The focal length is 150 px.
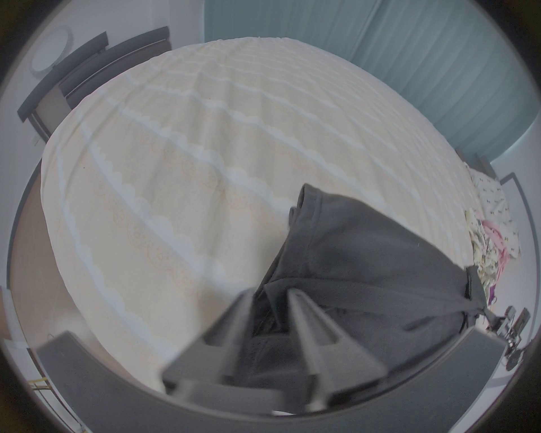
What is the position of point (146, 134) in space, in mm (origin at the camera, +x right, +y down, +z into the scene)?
(-149, -99, 130)

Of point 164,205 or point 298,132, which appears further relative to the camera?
point 298,132

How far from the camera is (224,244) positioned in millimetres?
106

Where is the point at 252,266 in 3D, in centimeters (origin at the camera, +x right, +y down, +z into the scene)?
(-1.3, 3.6, 10.4)

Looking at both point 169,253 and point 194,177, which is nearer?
point 169,253

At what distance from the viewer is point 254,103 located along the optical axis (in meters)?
0.174

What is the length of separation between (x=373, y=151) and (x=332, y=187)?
0.409ft

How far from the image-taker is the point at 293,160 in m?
0.146

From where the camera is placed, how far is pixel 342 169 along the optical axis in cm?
15.6

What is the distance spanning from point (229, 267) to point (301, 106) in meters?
0.241

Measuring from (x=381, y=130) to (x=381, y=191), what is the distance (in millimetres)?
179

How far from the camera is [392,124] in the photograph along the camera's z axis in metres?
0.257

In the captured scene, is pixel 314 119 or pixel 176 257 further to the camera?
pixel 314 119

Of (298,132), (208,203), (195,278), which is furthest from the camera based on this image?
(298,132)

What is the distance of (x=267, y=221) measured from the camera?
0.386 feet

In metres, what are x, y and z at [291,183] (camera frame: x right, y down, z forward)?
(0.020, -0.030, 0.135)

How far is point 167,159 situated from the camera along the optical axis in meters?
0.123

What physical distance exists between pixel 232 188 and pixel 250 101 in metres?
0.151

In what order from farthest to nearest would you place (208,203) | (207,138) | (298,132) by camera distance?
(298,132) > (207,138) > (208,203)

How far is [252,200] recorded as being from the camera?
0.122 metres

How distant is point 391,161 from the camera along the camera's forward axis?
0.189 meters

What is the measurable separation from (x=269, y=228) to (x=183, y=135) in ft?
0.455

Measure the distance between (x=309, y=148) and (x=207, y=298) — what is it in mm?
176
